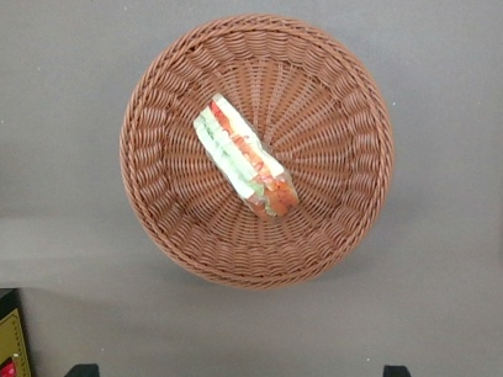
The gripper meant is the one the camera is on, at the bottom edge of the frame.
In image terms, is the shallow reddish-brown wicker basket at (308, 96) left of the end effector? Answer in JSON.

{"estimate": false}

my fingertips and the triangular white-bread sandwich at (259, 179), less than 40 centimetres apart? Answer in JSON.

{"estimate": true}

Determine if the end effector, advanced 70 centimetres along its pointing direction, would still be short of the shallow reddish-brown wicker basket at (308, 96). Answer in JSON.

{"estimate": false}

Which way in the onboard image, up or down, gets the tool pointing at the shallow reddish-brown wicker basket at (308, 96)? Answer in JSON.

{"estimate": "up"}

